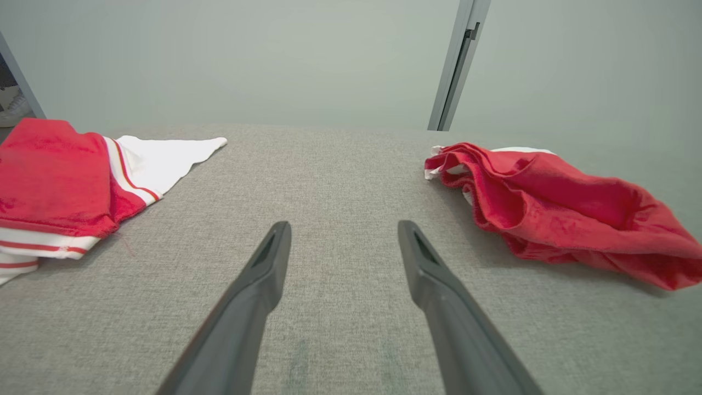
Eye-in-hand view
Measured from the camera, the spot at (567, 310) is 7 inches away.
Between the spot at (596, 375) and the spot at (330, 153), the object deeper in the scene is the spot at (330, 153).
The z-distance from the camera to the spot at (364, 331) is 6 inches.
